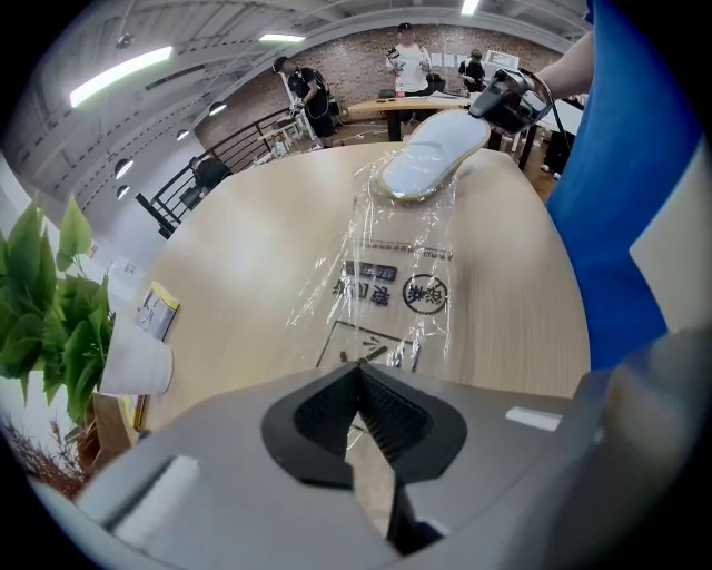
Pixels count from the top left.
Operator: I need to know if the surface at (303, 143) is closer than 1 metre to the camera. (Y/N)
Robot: N
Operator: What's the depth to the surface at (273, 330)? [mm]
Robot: About 151 millimetres.
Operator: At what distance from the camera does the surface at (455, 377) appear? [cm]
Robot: It's about 10.1 centimetres away.
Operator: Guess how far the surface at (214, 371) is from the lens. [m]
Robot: Depth: 0.139 metres.
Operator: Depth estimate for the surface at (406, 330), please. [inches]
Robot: About 5.0 inches from the camera.
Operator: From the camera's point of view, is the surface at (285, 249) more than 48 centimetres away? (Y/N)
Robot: N
